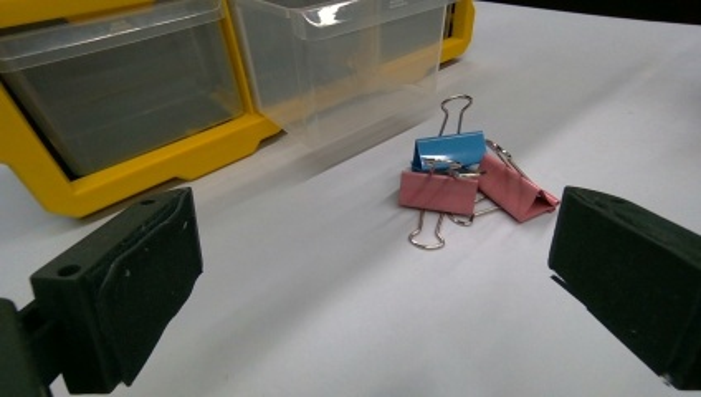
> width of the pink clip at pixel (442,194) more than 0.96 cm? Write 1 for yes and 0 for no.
1
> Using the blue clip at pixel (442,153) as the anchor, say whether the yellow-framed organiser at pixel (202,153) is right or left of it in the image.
left
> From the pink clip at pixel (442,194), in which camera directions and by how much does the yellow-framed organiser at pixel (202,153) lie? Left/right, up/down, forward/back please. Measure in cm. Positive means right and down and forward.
-15.1, -2.8, 4.2
